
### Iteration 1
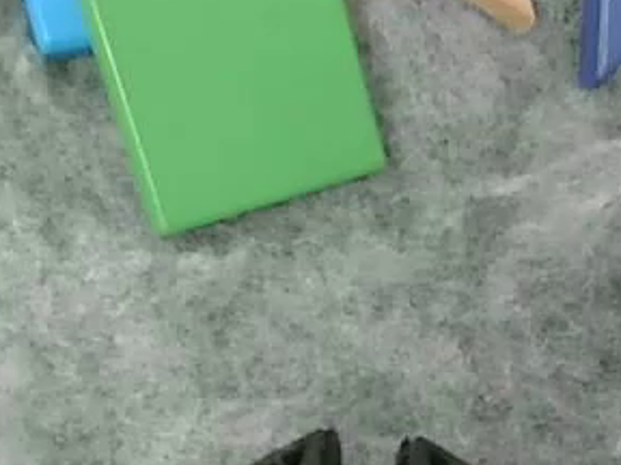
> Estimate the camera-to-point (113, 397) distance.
Roughly 141 millimeters

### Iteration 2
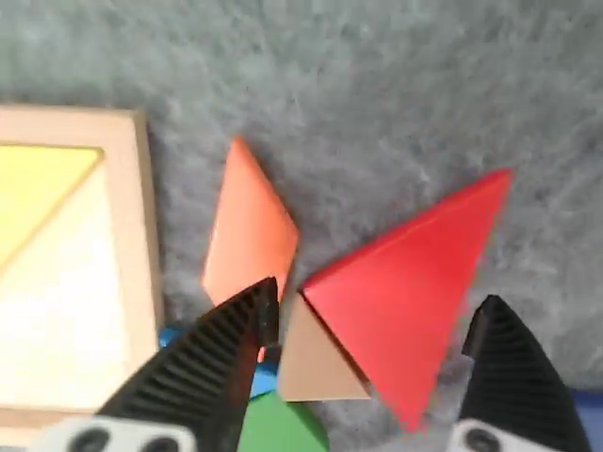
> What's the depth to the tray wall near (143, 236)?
Roughly 131 millimeters

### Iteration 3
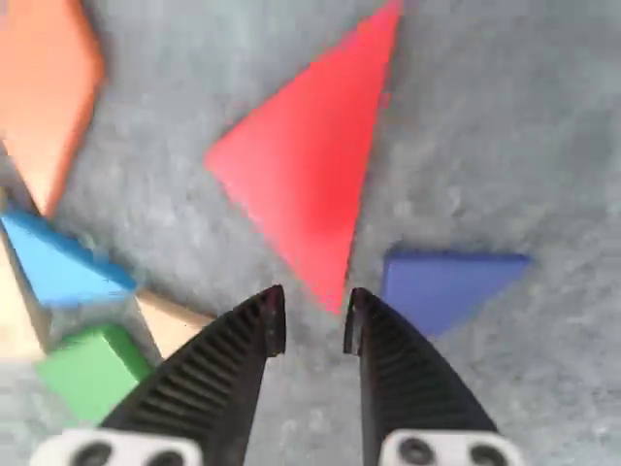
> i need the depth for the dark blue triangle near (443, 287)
Roughly 154 millimeters

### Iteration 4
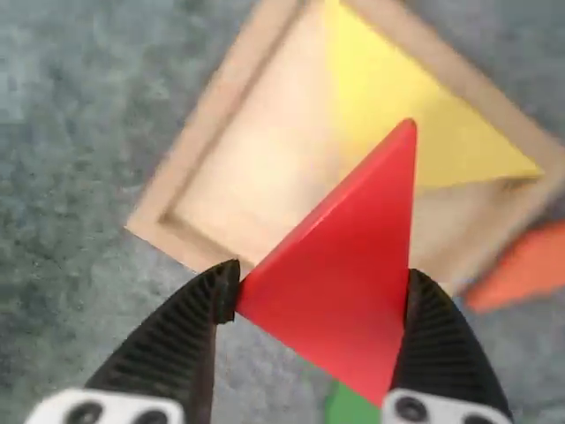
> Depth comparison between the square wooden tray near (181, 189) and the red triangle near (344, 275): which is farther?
The square wooden tray
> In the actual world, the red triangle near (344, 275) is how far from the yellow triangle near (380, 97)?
Roughly 70 millimeters
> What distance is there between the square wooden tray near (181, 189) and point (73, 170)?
Roughly 45 millimeters
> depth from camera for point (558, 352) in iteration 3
Roughly 172 millimeters
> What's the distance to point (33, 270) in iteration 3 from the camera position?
Roughly 155 millimeters
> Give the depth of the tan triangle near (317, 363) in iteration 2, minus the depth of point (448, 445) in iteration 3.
75 millimeters
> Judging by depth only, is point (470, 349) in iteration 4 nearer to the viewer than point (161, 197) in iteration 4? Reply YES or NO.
YES
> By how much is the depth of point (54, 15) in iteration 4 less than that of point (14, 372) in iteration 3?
37 millimeters
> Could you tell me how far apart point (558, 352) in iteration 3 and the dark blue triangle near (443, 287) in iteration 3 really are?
Roughly 60 millimeters
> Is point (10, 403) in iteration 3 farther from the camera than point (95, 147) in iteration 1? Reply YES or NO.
YES
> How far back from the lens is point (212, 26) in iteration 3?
Roughly 133 millimeters
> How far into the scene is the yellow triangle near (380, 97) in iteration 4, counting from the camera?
Roughly 145 millimeters
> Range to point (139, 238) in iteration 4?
Roughly 171 millimeters
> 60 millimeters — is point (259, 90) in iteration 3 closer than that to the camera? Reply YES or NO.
NO
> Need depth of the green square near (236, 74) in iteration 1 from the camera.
Roughly 142 millimeters
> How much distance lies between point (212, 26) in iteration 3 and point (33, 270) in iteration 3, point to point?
Roughly 105 millimeters
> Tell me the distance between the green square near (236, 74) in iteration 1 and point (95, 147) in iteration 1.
Roughly 25 millimeters
